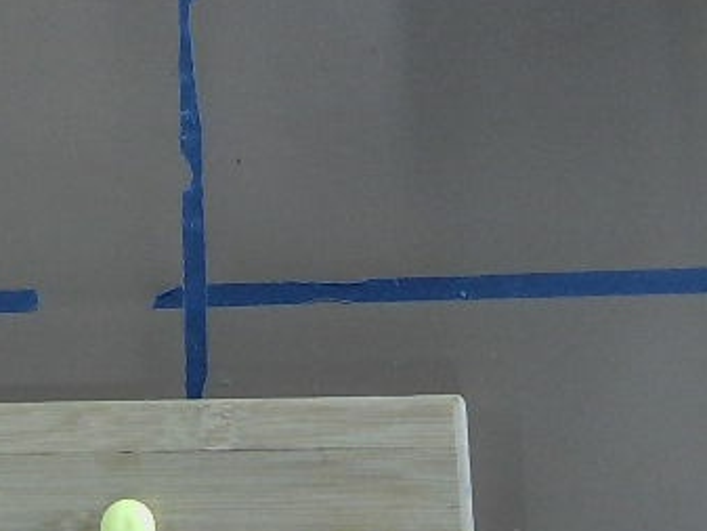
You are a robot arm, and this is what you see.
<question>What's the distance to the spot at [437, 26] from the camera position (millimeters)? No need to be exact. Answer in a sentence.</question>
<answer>The depth of the spot at [437, 26] is 403 mm.</answer>
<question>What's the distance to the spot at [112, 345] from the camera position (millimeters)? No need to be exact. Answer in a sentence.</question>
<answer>The depth of the spot at [112, 345] is 419 mm.</answer>
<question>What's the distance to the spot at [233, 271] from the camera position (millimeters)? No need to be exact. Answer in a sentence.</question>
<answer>The depth of the spot at [233, 271] is 413 mm.</answer>
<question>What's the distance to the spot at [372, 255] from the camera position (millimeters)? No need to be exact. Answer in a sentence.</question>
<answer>The depth of the spot at [372, 255] is 406 mm.</answer>
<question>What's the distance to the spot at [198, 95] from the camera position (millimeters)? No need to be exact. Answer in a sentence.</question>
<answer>The depth of the spot at [198, 95] is 416 mm.</answer>
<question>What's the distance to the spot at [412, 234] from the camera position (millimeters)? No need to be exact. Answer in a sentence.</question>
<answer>The depth of the spot at [412, 234] is 404 mm.</answer>
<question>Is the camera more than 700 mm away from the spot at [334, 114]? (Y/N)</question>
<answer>N.</answer>
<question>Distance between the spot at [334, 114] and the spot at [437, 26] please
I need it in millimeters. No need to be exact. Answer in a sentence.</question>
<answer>Measured point to point, the spot at [334, 114] and the spot at [437, 26] are 56 mm apart.</answer>
